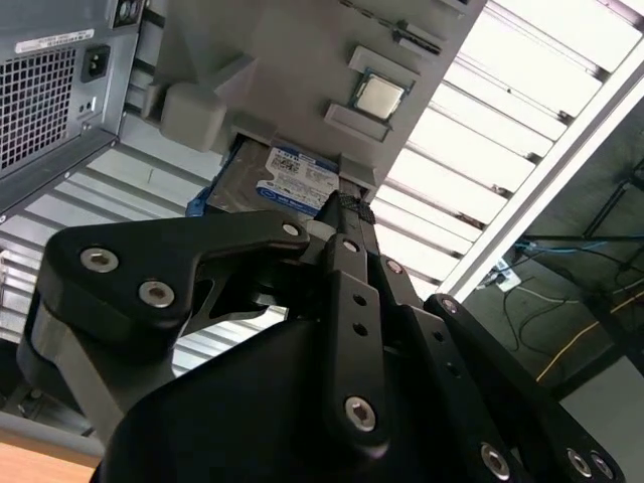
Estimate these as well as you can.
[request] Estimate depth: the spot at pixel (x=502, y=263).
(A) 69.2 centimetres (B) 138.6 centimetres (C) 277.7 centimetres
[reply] (B) 138.6 centimetres
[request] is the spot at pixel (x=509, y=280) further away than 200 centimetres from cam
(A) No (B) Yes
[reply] (A) No
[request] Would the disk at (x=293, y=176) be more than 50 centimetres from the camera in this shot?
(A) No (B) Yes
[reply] (A) No
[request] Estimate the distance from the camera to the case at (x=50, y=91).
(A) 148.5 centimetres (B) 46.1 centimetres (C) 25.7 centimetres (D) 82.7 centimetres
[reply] (C) 25.7 centimetres
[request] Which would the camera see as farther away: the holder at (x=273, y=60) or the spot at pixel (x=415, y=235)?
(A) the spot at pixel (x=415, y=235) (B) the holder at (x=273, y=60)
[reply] (A) the spot at pixel (x=415, y=235)
